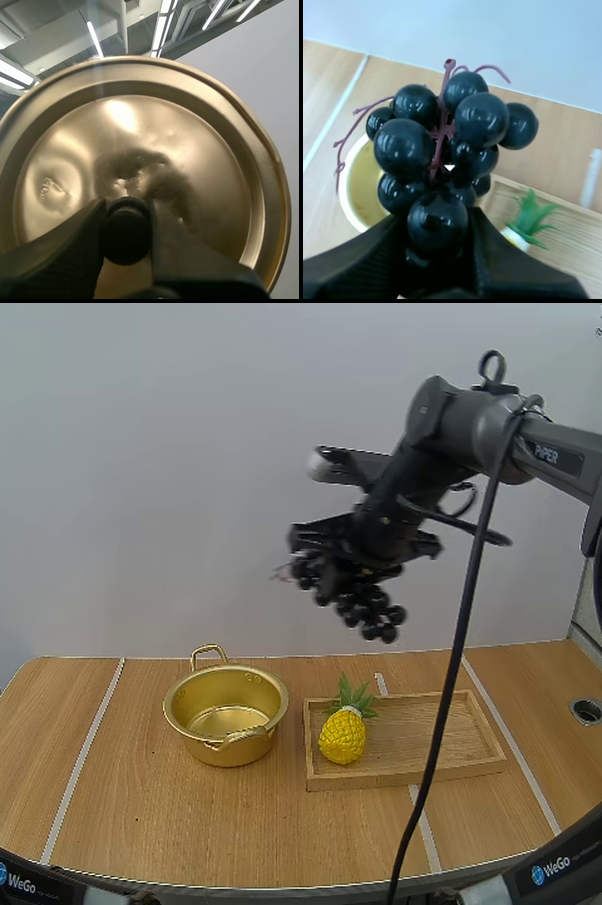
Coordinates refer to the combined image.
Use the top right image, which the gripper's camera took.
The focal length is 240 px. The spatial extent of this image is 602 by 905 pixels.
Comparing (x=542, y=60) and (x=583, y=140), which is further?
(x=583, y=140)

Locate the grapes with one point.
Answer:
(447, 156)

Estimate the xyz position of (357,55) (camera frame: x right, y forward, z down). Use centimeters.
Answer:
(-18.8, 49.2, -18.7)

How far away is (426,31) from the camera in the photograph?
1.246ft

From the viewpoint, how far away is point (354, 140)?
0.428 m

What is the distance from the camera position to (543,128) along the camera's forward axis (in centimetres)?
35.8

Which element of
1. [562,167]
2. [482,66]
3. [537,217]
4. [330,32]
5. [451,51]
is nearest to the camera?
[537,217]

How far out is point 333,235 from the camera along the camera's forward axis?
1.248 feet

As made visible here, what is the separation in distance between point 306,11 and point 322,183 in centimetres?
34.7

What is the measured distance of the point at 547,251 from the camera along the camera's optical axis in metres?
0.298

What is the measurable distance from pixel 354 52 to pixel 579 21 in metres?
0.421

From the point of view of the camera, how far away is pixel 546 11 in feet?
0.803

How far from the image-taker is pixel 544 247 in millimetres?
299

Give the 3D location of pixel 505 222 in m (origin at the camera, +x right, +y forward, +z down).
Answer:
(0.071, 0.319, 0.098)

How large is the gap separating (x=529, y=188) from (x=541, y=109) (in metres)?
0.127

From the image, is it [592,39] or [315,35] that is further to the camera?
[315,35]

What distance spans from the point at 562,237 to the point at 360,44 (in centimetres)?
51.9

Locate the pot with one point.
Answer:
[354,187]

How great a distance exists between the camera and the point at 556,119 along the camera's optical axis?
358 millimetres
